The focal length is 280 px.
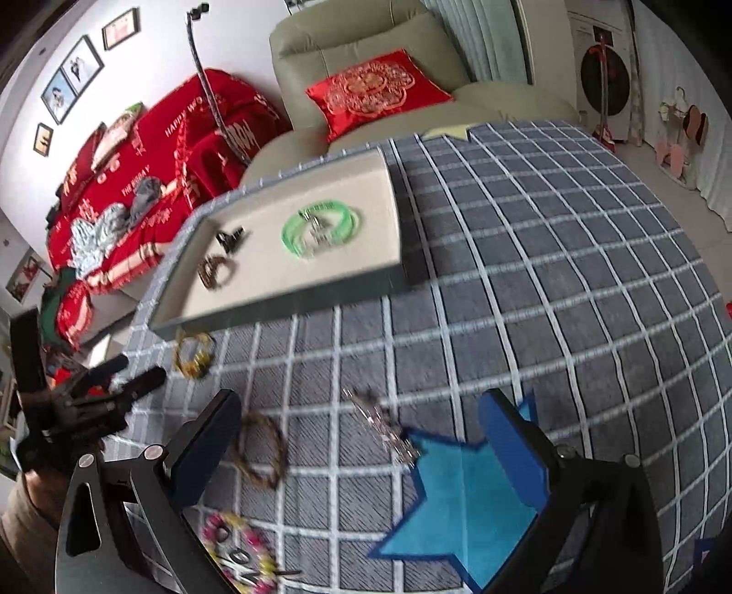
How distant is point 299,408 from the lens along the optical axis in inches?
7.33

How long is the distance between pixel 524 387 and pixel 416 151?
0.33 meters

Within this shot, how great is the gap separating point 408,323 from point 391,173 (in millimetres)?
214

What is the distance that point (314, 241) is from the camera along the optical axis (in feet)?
0.91

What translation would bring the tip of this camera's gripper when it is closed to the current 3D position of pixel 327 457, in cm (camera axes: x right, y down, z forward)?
(-2.1, 5.5, 3.2)

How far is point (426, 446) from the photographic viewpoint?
147 millimetres

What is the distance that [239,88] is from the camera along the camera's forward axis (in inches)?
40.57

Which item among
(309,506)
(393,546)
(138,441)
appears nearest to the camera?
(393,546)

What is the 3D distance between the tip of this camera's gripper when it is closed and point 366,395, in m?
0.05

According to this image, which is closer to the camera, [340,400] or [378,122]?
[340,400]

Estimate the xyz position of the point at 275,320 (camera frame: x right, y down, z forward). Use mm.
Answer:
(-73, 8, 240)

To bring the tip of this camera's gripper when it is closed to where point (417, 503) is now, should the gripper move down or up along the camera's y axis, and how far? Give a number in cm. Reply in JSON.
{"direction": "down", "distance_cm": 7.1}

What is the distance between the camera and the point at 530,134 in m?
0.29

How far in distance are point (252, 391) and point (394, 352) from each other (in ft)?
0.38

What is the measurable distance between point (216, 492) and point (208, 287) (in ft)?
0.73

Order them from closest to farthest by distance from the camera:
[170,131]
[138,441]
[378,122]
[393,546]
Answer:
[393,546], [138,441], [378,122], [170,131]

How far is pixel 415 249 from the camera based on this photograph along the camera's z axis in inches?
9.15

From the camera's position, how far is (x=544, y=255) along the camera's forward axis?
0.19 meters

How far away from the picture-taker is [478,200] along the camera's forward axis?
243 millimetres

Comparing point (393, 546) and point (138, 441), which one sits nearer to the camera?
point (393, 546)

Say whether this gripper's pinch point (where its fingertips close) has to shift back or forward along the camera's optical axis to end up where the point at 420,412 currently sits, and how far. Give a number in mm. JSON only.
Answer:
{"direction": "forward", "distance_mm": 30}

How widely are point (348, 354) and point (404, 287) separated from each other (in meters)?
0.06

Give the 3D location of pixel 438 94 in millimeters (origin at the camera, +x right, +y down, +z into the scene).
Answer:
(242, -661, 639)

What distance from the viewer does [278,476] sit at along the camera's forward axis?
0.525 feet

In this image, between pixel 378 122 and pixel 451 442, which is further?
pixel 378 122

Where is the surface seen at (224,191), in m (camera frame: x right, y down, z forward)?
(-0.454, -0.411, 0.816)
